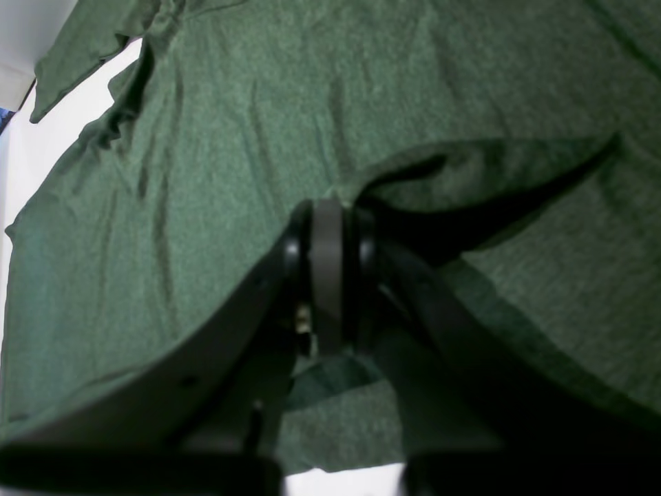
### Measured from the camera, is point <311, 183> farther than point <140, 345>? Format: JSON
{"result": false}

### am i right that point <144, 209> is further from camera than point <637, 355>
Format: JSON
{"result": true}

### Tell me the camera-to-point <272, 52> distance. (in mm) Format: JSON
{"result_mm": 233}

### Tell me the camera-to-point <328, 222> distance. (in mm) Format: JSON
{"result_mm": 98}

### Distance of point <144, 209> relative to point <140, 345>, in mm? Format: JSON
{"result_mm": 101}

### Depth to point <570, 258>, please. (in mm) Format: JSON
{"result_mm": 106}

